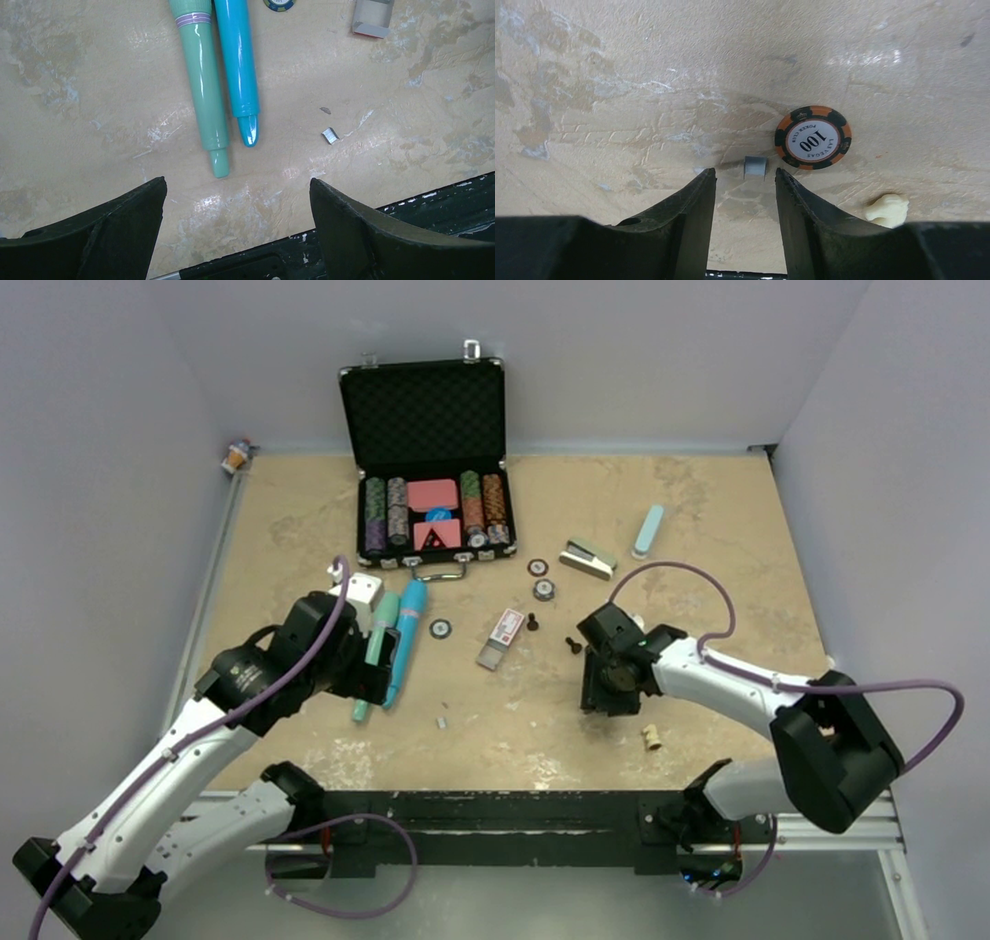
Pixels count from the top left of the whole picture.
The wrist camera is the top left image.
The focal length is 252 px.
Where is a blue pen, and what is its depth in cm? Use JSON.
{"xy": [236, 58], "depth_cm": 25.9}
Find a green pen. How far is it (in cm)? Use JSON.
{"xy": [204, 88], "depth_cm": 26.3}
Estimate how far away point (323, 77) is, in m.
0.295
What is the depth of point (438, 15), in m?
0.287
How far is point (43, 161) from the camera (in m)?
0.303
